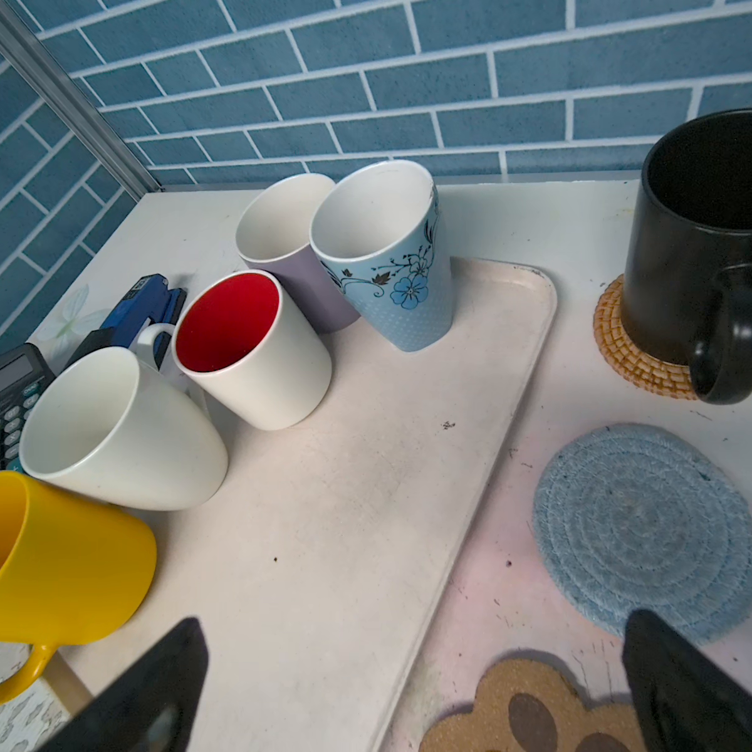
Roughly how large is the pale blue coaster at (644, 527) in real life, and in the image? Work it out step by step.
Physical span ~ 10.4 cm
Edges: (577, 610), (719, 468)
Apparent span = sqrt((719 - 577)**2 + (610 - 468)**2) = 201 px
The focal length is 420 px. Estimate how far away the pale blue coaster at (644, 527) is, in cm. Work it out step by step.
Distance = focal length * physical span / apparent span = 420 * 10.4 / 201 = 21.7 cm
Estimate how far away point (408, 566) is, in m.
0.253
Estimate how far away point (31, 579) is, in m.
0.221
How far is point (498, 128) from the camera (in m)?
0.397
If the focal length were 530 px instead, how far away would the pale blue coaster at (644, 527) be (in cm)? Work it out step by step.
Distance = focal length * physical span / apparent span = 530 * 10.4 / 201 = 27.4 cm
